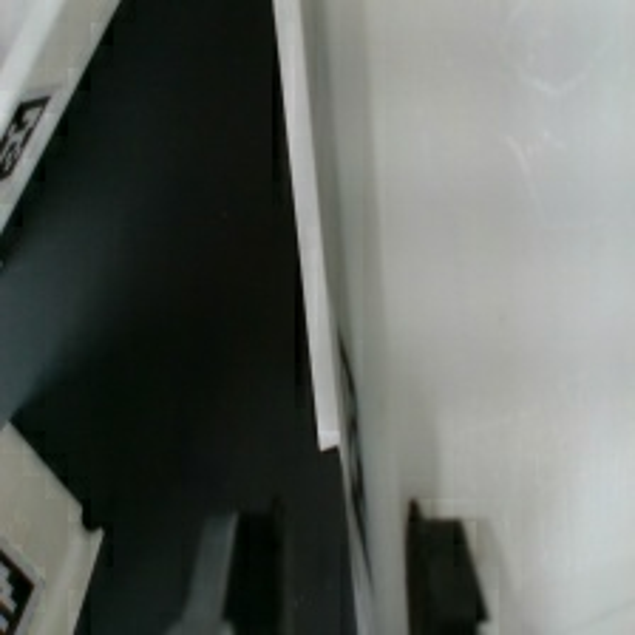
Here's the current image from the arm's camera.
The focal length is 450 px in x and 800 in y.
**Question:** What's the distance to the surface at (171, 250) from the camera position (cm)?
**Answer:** approximately 16.9 centimeters

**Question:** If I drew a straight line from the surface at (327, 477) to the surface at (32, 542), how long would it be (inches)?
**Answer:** approximately 4.5 inches

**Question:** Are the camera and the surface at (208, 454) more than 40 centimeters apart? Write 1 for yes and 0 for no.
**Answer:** 0

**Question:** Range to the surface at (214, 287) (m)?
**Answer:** approximately 0.174 meters

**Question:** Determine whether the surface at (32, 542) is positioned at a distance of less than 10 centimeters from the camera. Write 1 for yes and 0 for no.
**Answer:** 0

